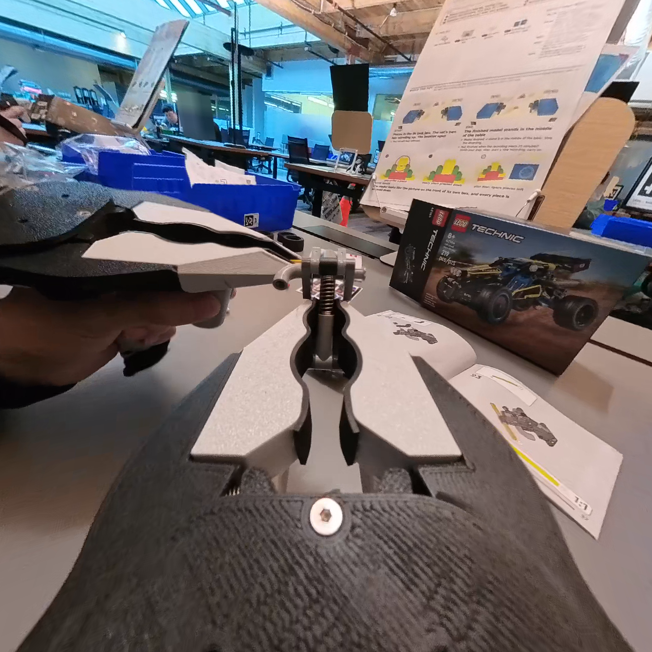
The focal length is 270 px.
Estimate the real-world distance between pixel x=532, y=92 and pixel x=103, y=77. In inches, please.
289.8 in
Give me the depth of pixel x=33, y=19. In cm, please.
408.2 cm
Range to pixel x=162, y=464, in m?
0.062 m
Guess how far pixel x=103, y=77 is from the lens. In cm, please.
484.9 cm
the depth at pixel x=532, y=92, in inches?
16.2 in
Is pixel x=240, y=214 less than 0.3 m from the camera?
no
